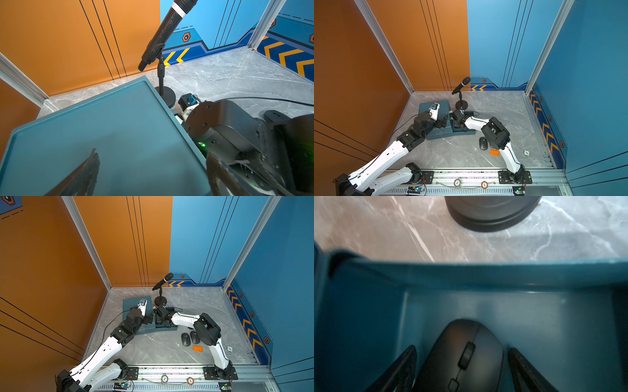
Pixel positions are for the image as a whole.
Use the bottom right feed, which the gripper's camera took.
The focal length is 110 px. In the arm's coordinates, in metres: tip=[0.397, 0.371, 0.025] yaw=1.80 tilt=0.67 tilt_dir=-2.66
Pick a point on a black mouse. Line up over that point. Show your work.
Black mouse: pixel (464, 359)
Spot straight below the gripper: (468, 354)
Gap right in the picture ≈ -0.001 m
Gap up in the picture ≈ 0.002 m
Picture right, in the arm's axes = (cos(yaw), sin(yaw)) = (cos(1.80), sin(1.80)) = (-0.227, 0.974)
Picture up, in the arm's axes = (-sin(yaw), cos(yaw)) = (-0.974, -0.227)
Move = gap right × picture right + gap up × picture up = -0.001 × (-0.227, 0.974) + 0.002 × (-0.974, -0.227) = (-0.002, -0.001) m
New position = tip + move = (0.397, 0.371) + (-0.002, -0.001) = (0.395, 0.370) m
Length of the move = √((-0.002)² + (-0.001)²) = 0.002 m
Lined up before moving (within 0.02 m)? 0.002 < 0.02, so yes
